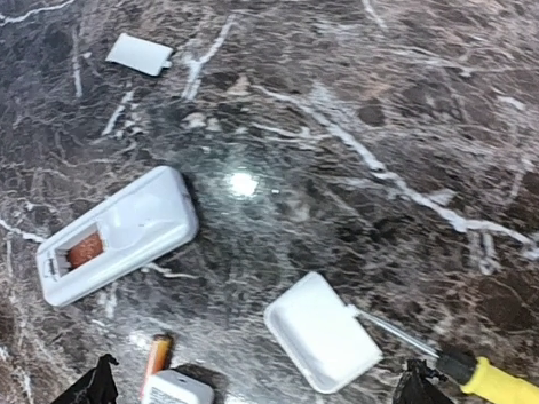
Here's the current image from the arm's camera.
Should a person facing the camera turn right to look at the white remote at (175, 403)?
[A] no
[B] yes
[B]
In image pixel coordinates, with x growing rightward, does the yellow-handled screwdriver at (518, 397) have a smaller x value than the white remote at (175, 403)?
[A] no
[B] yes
[A]
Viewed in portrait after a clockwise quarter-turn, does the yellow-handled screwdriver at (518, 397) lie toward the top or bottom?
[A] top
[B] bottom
[B]
